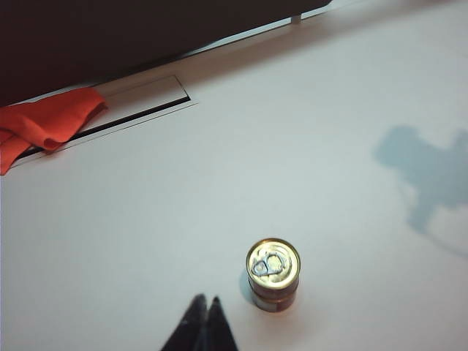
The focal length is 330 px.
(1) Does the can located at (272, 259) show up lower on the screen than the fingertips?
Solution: no
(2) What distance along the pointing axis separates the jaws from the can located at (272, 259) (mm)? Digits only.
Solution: 186
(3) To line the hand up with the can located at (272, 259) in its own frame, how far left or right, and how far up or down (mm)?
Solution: 40 right, 155 down
